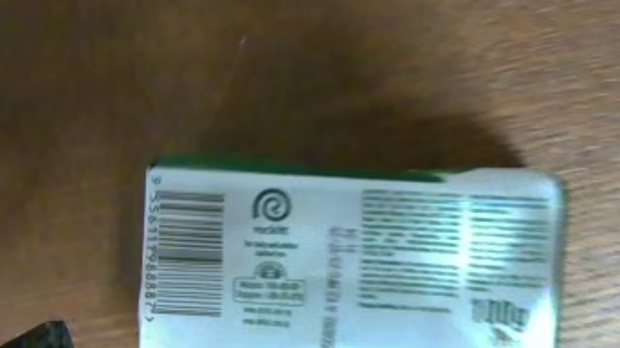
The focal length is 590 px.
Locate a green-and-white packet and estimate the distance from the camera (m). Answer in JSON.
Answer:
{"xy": [354, 294], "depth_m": 0.119}

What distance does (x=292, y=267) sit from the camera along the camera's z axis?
121 mm

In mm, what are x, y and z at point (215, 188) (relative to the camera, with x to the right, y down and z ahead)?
(-19, 3, 123)

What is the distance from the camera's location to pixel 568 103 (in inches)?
5.43

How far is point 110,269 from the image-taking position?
6.19 inches

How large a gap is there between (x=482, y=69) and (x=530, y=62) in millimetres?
12

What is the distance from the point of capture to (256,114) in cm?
14.8

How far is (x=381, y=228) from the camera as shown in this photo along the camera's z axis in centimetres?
11.8

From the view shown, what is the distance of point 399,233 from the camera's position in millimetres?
118

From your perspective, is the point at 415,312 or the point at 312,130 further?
the point at 312,130

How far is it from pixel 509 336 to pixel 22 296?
4.86 inches

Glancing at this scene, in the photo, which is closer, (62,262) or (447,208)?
(447,208)

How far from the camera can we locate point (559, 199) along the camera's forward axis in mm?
113

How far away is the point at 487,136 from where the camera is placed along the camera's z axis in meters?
0.14

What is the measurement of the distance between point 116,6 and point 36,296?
7.8 centimetres

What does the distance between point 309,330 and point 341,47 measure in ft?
0.22

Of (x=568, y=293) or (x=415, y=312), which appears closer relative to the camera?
(x=415, y=312)

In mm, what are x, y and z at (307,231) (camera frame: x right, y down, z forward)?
(0, 12, 120)
